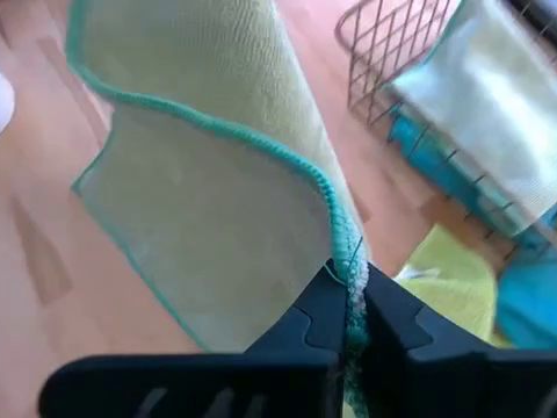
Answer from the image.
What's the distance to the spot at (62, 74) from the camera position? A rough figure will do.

about 42 cm

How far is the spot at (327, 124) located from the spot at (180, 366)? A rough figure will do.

about 39 cm

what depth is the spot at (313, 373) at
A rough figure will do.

about 3 cm

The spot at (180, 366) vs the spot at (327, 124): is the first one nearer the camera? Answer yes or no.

yes

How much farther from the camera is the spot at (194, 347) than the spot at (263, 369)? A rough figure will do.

about 30 cm

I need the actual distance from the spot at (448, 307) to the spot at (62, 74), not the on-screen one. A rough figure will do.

about 46 cm

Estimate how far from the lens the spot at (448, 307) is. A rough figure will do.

about 33 cm

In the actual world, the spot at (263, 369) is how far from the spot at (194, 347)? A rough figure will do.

about 33 cm

